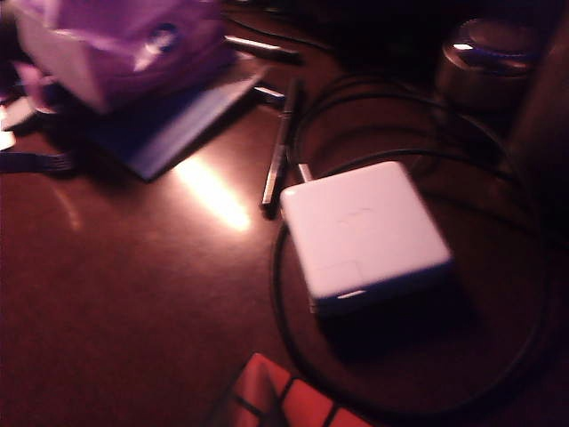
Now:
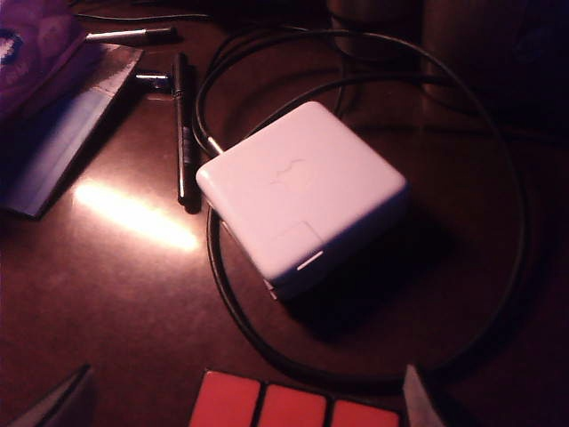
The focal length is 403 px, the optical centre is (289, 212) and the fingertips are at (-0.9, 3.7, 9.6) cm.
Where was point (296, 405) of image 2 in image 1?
[312, 400]
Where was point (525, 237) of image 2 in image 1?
[534, 334]
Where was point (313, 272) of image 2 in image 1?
[349, 303]
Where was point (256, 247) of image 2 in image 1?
[311, 269]
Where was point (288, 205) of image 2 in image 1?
[346, 243]
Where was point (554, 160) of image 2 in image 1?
out of view
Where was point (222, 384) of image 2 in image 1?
[264, 366]
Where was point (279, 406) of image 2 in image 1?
[299, 396]
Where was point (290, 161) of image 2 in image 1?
[360, 208]
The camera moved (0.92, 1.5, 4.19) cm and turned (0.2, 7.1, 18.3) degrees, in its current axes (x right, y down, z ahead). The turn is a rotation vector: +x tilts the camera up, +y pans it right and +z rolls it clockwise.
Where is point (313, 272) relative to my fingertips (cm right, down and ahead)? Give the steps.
Same point in image 1: (349, 303)
Lens distortion: small
Corrected for the turn = (349, 303) rotated by (-0.2, -7.1, -18.3) degrees = (325, 288)
Parallax in y = 288 - 272 = 16 px
Pixels from centre = 288 - 212 = 76 px
Depth = (focal length · move down - pixels from centre · move ahead) / parallax = (403 · 1.5 - 76 · 4.19) / 16 = (604.5 - 318.44) / 16 = 286.06 / 16 = 17.9 cm
Right of the camera = (x - centre x) · depth / focal length = (313 - 289) · 17.9 / 403 = 1.1 cm
Down from the camera = (y - centre y) · depth / focal length = (272 - 212) · 17.9 / 403 = 2.7 cm
From the fingertips = (right, down, depth) - fingertips = (1.1, 2.7, 17.9) - (-0.9, 3.7, 9.6) = (2.0, -1.0, 8.3) cm
Between the fingers? no
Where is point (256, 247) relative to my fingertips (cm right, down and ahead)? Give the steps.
Same point in image 1: (311, 269)
Lens distortion: small
Corrected for the turn = (311, 269) rotated by (-0.2, -7.1, -18.3) degrees = (279, 268)
Parallax in x = 279 - 256 = 23 px
Pixels from centre = 279 - 289 = -10 px
Depth = (focal length · move right - pixels from centre · move ahead) / parallax = (403 · 0.92 - (-10) · 4.19) / 23 = (370.76 - (-41.9)) / 23 = 412.66 / 23 = 17.9 cm
Right of the camera = (x - centre x) · depth / focal length = (256 - 289) · 17.9 / 403 = -1.5 cm
Down from the camera = (y - centre y) · depth / focal length = (247 - 212) · 17.9 / 403 = 1.6 cm
From the fingertips = (right, down, depth) - fingertips = (-1.5, 1.6, 17.9) - (-0.9, 3.7, 9.6) = (-0.6, -2.1, 8.3) cm
Between the fingers? no
